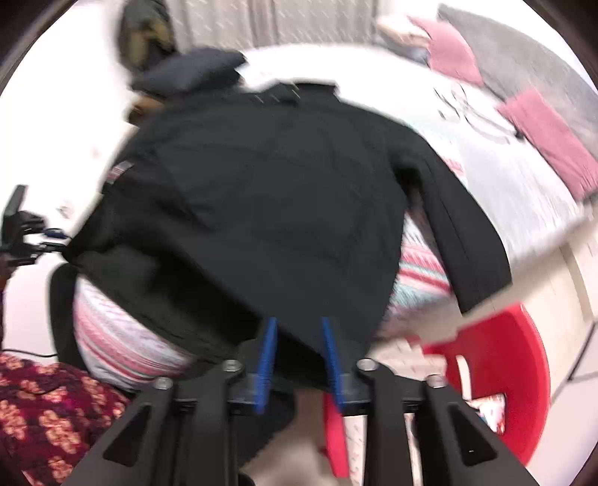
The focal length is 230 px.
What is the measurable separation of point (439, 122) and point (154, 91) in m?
0.997

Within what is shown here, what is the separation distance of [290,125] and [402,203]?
296mm

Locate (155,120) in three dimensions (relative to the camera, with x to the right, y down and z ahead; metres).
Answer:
(-0.388, -0.373, 0.445)

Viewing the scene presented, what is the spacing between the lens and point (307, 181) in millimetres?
367

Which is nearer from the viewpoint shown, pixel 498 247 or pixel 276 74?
pixel 498 247

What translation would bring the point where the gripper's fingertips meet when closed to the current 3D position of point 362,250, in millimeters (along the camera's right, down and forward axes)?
(91, -49, 205)

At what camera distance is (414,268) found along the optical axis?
34.8 centimetres

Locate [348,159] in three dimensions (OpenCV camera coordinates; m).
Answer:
(0.094, -0.192, 0.411)

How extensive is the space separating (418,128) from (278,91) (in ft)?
1.418

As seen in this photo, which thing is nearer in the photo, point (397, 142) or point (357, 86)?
point (397, 142)

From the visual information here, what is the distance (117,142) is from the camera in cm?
54.5

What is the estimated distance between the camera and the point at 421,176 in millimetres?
362

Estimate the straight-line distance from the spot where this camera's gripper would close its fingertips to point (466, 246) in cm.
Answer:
36.0

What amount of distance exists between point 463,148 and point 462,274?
0.474 meters

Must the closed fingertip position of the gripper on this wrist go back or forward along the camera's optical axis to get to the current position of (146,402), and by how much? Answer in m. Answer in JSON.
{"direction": "back", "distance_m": 0.078}

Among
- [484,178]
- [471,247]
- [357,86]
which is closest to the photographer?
[471,247]

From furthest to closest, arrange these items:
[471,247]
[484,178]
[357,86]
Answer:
1. [357,86]
2. [484,178]
3. [471,247]

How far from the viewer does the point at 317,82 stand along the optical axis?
0.567m

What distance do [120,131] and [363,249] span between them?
3.081ft

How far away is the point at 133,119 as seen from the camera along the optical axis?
1.896 feet

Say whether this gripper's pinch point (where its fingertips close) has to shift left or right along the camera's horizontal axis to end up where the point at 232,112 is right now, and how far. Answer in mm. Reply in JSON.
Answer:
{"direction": "left", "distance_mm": 168}

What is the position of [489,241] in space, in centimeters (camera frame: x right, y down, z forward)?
(37.8, -3.6, 34.5)

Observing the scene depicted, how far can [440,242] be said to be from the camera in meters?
0.337

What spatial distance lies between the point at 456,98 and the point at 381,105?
61.0 cm

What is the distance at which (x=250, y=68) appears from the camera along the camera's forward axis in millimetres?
789

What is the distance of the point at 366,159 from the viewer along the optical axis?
0.415 meters

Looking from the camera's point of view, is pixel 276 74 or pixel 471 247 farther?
pixel 276 74
